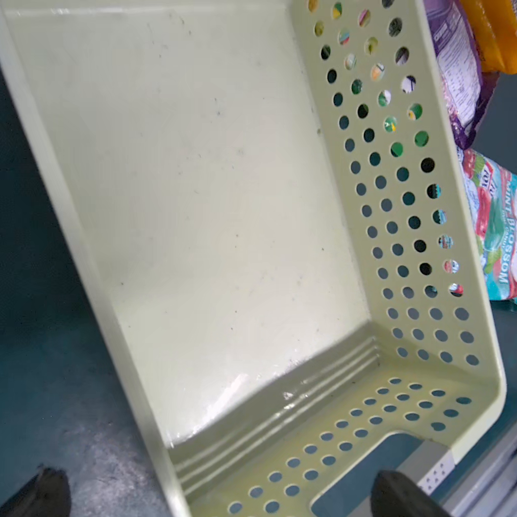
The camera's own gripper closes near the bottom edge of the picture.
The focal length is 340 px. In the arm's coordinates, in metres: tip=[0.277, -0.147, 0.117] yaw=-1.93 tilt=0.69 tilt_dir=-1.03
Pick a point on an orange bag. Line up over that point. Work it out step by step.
Orange bag: pixel (514, 26)
Going straight down, the gripper lands at: (135, 404)
Gap right in the picture ≈ 0.305 m
Gap up in the picture ≈ 0.272 m
Picture right, in the arm's axes = (cos(yaw), sin(yaw)) = (cos(-1.93), sin(-1.93)) = (-0.352, -0.936)
Picture up, in the arm's axes = (-sin(yaw), cos(yaw)) = (0.936, -0.352)
Move = gap right * picture right + gap up * picture up = 0.305 * (-0.352, -0.936) + 0.272 * (0.936, -0.352) = (0.147, -0.381) m
Target = tip + move = (0.277, -0.147) + (0.147, -0.381) = (0.424, -0.528) m
Distance to move = sqrt(0.147^2 + (-0.381)^2) = 0.408 m
Lined up before moving (within 0.02 m)? 0.408 >= 0.02, so no
